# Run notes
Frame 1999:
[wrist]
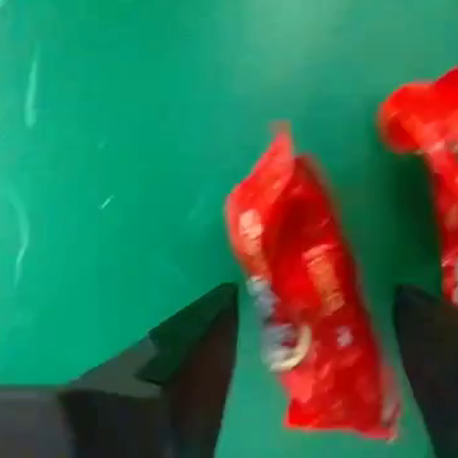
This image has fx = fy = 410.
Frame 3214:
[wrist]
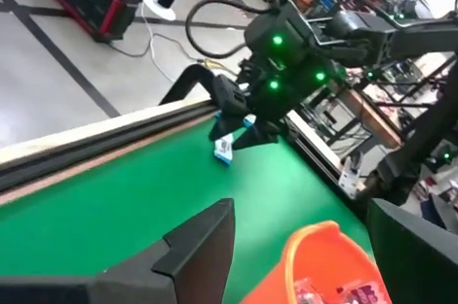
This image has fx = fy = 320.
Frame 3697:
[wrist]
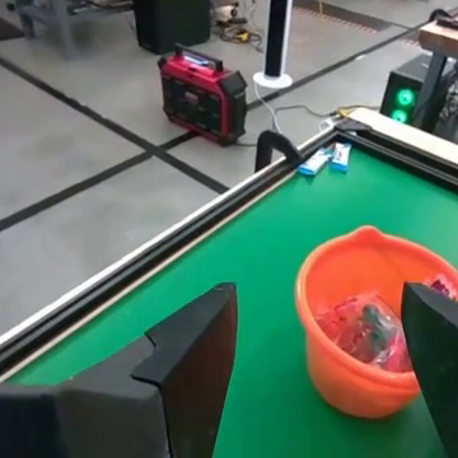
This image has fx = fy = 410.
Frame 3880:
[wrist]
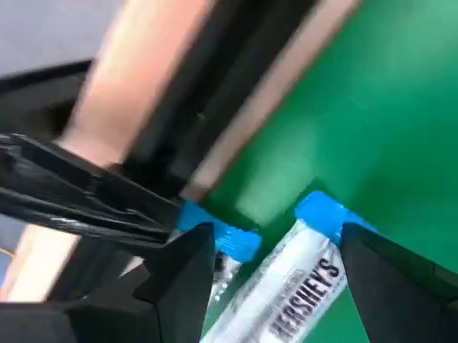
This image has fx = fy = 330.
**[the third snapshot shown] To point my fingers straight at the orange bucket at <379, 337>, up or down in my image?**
Down.

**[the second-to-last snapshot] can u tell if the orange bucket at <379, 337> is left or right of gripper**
Right.

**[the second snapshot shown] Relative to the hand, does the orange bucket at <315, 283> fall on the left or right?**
Right.

